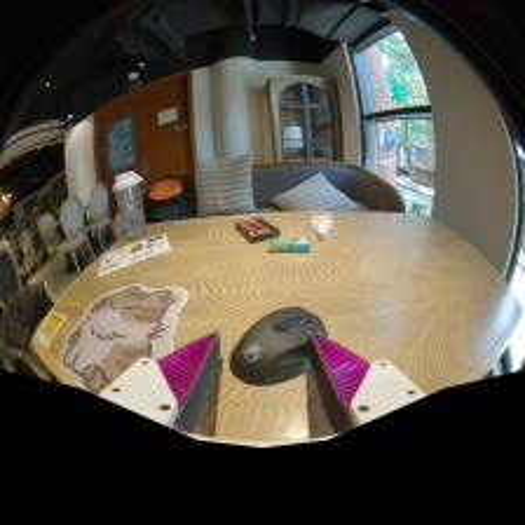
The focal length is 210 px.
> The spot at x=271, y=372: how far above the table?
2.1cm
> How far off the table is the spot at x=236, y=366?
2.0cm
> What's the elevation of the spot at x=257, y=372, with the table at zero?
2.3cm
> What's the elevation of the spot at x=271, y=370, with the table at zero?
2.3cm
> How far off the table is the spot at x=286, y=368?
2.0cm
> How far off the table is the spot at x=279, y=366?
2.5cm
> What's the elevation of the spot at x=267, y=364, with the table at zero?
3.0cm
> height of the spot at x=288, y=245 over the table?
1.6cm
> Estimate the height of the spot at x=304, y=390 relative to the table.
0.0cm
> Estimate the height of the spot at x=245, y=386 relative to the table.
0.0cm
